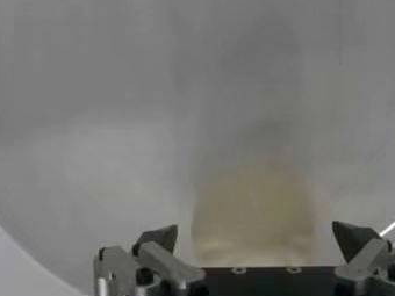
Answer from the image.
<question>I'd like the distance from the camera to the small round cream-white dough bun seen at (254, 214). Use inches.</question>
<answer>The camera is 10 in from the small round cream-white dough bun seen at (254, 214).</answer>
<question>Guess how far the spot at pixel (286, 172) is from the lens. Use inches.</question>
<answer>It's roughly 10 in from the lens.</answer>
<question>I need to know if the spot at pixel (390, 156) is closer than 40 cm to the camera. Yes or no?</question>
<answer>yes</answer>
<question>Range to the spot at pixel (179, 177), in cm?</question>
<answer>Looks like 25 cm.</answer>
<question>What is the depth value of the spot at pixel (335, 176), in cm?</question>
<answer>I'd estimate 25 cm.</answer>
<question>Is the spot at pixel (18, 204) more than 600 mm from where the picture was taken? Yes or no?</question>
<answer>no</answer>
